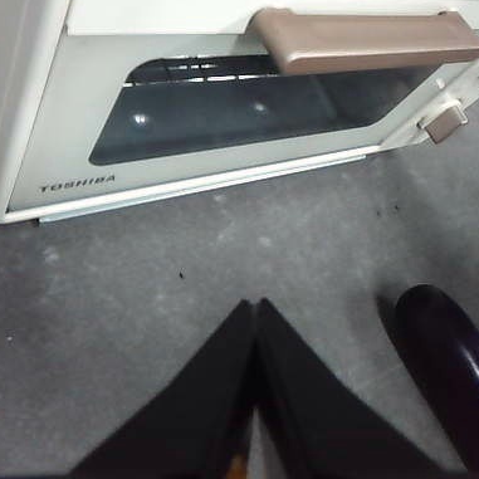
**Question:** Before grasping the glossy dark-purple eggplant, does the gripper need to go left? Answer yes or no.
**Answer:** no

**Question:** how far ahead of the gripper tips is the glossy dark-purple eggplant along its axis
Answer in a sentence.
**Answer:** The forward distance from the fingertips along the tool axis to the glossy dark-purple eggplant is 20.6 centimetres.

**Question:** The glossy dark-purple eggplant: does the gripper go up or down in its camera picture to point straight at it? Answer in a sentence.
**Answer:** In image space, the end effector points at the glossy dark-purple eggplant after moving down.

